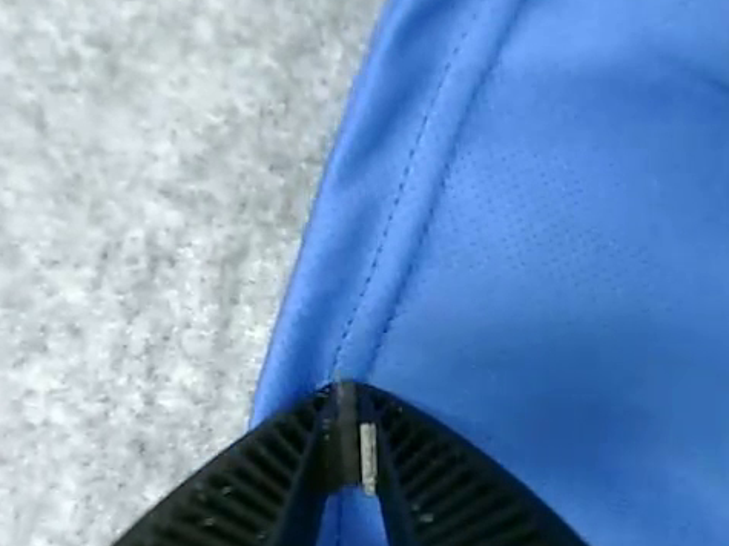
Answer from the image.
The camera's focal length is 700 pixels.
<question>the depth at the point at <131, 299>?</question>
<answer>Its depth is about 12.6 centimetres.</answer>
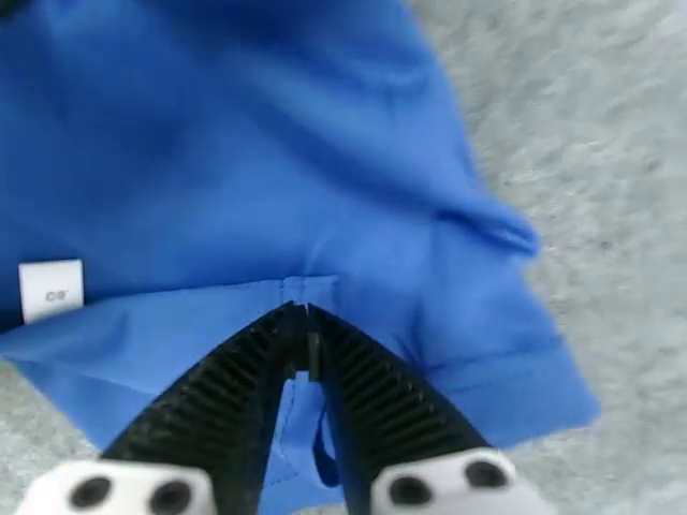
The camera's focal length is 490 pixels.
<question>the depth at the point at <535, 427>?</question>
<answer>Its depth is about 16.6 centimetres.</answer>
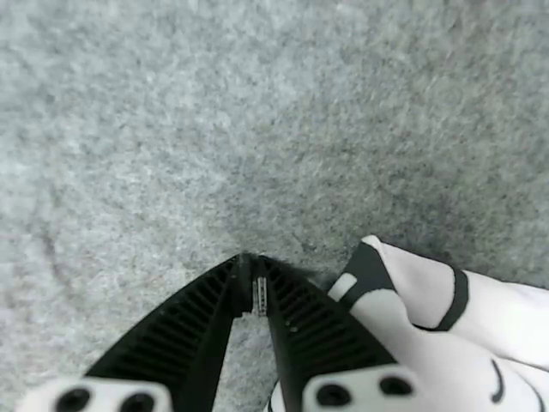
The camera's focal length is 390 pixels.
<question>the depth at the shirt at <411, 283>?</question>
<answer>Its depth is about 10.6 centimetres.</answer>
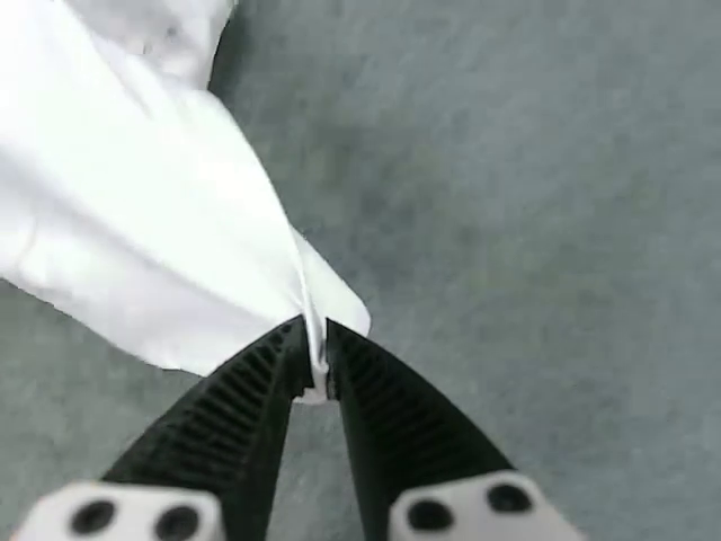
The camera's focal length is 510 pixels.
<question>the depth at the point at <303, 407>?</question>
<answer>Its depth is about 26.0 centimetres.</answer>
